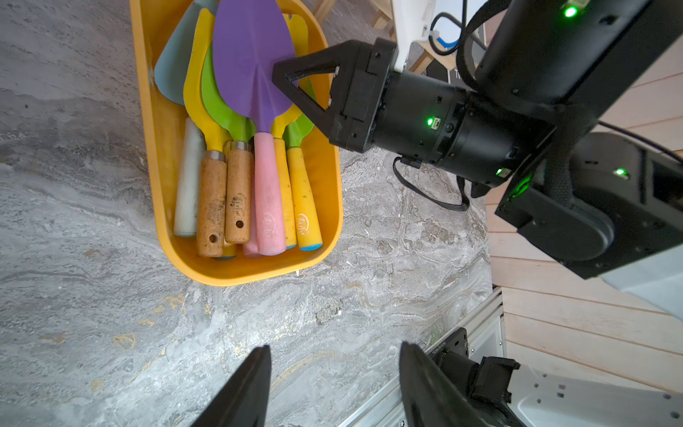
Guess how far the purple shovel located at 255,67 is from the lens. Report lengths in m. I'd estimate 0.203 m.
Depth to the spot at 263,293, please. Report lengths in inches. Somewhere near 10.7 in.
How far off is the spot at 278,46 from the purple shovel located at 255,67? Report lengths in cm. It's about 2.6 cm.
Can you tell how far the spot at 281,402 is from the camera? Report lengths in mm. That's 284 mm.
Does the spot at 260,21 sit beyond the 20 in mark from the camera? No.
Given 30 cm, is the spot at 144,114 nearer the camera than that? Yes.
